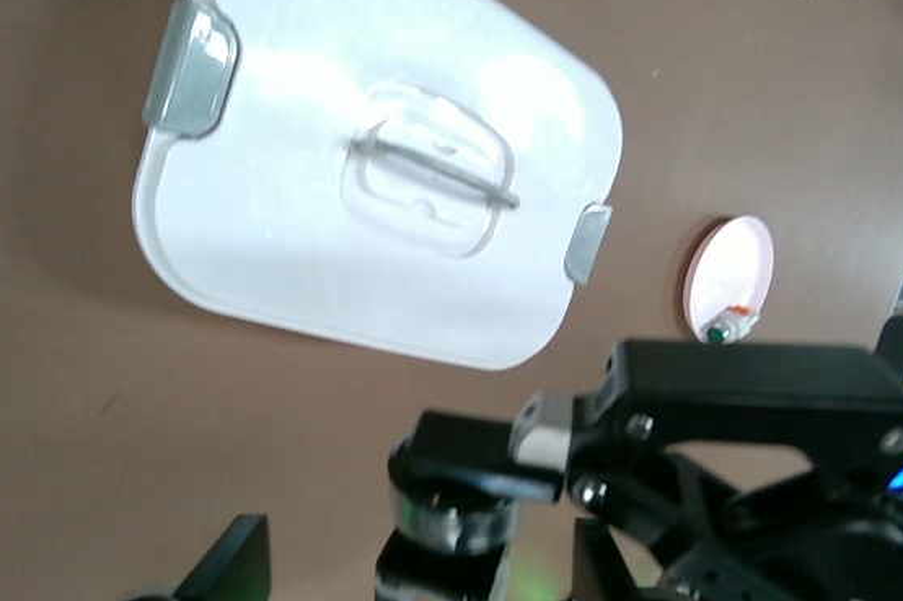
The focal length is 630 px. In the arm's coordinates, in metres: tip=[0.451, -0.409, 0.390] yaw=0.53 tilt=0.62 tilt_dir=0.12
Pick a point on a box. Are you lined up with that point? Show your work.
Box: at (372, 153)
Where the gripper would land if it went straight down: (158, 273)
Offset right in the picture ≈ 0.110 m
Offset up in the picture ≈ 0.089 m
Picture right, in the arm's axes = (cos(yaw), sin(yaw)) = (cos(0.53), sin(0.53)) = (0.863, 0.506)
Picture up, in the arm's axes = (-sin(yaw), cos(yaw)) = (-0.506, 0.863)
Move = offset right * picture right + offset up * picture up = 0.110 * (0.863, 0.506) + 0.089 * (-0.506, 0.863) = (0.050, 0.132) m
Goal = tip + move = (0.451, -0.409) + (0.050, 0.132) = (0.501, -0.277) m
Distance to move = sqrt(0.050^2 + 0.132^2) = 0.141 m
Lined up (within 0.02 m)? 0.141 >= 0.02, so no
